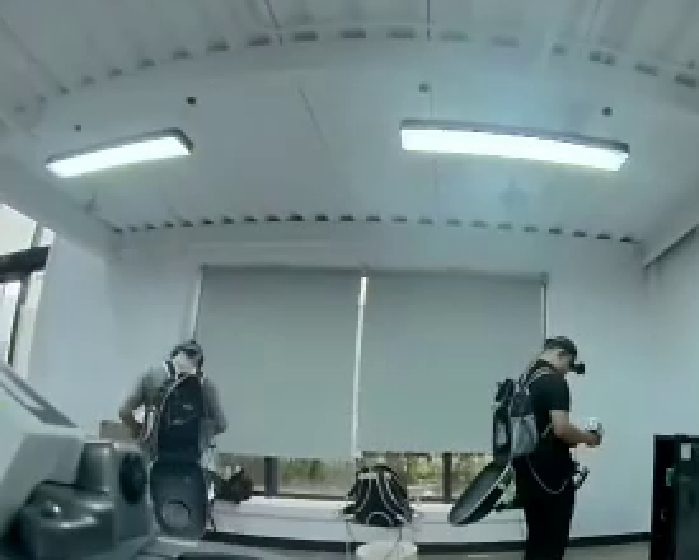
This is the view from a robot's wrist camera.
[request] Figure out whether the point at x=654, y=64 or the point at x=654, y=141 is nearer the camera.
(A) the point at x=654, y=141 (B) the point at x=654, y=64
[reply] B
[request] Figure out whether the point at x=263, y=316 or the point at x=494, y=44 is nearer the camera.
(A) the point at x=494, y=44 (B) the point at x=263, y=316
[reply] A
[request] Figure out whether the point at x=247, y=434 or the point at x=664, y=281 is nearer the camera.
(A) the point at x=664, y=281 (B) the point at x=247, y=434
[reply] A
